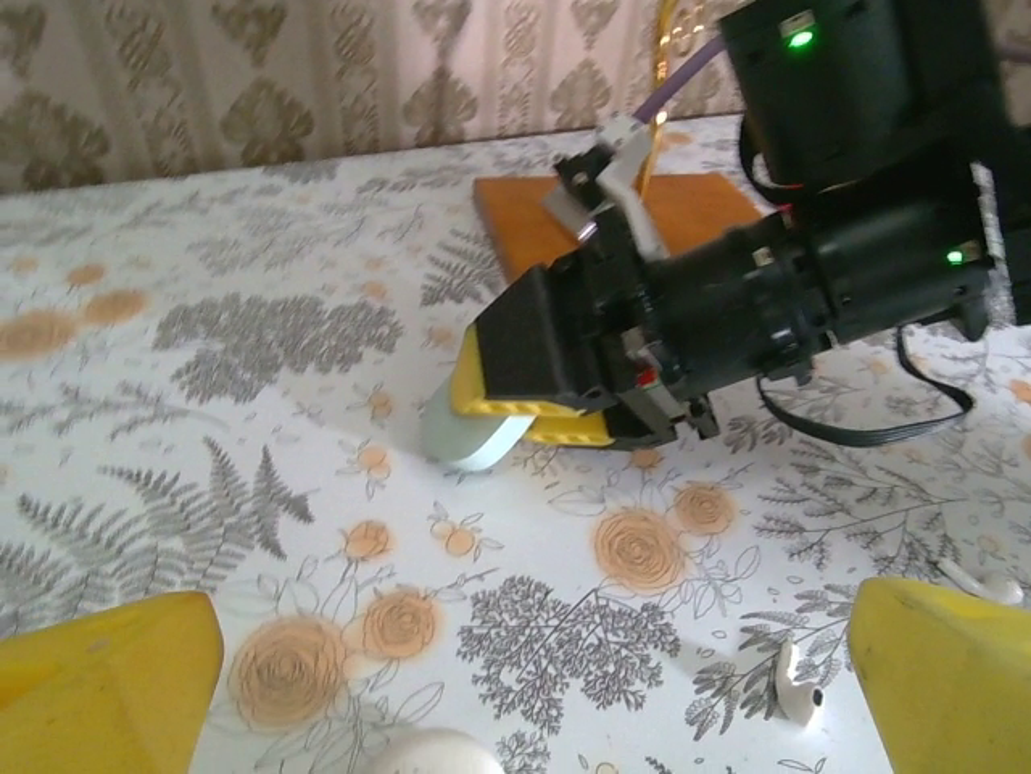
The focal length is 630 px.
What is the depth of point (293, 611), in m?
0.24
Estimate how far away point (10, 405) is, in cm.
29.3
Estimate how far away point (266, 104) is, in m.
0.47
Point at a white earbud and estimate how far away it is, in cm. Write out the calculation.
Location: (794, 700)
Opposite edges: (778, 660), (813, 718)
Span in pixels = sqrt((813 - 778)^2 + (718 - 660)^2) = 68 px
Real span ≈ 2.4 cm
Distance = focal length * real span / span in pixels = 630 * 2.4 / 68 = 22.2 cm
